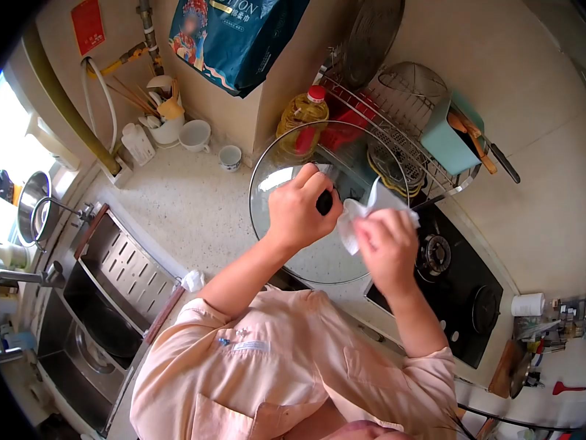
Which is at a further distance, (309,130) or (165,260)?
(165,260)

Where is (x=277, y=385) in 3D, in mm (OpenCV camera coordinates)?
(-19, 164, 178)

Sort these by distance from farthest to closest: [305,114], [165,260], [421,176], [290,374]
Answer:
[421,176]
[165,260]
[305,114]
[290,374]

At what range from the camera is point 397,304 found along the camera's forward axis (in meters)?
0.272

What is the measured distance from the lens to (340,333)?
30.6 cm

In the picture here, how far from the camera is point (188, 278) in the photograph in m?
0.482

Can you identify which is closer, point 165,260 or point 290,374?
point 290,374

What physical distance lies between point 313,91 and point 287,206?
0.269 metres

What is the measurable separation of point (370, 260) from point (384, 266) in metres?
0.024

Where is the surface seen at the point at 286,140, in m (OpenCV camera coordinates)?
(-0.017, -0.189, 0.516)

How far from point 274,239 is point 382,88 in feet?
1.713

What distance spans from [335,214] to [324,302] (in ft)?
0.682

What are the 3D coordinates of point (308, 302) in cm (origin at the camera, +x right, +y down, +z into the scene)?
(2.9, 15.5, 40.4)

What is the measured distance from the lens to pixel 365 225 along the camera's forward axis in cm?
26.4

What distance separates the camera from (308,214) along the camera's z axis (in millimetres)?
258

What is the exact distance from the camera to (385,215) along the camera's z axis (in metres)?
0.256

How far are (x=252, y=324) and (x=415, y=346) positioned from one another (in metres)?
0.260

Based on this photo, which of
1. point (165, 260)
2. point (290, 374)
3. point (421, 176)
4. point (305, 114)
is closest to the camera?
point (290, 374)

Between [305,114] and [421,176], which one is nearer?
[305,114]

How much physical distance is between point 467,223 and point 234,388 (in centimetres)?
104.3

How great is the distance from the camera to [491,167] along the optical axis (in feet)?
0.966

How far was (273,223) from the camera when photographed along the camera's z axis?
294 mm

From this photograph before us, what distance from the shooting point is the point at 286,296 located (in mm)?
471
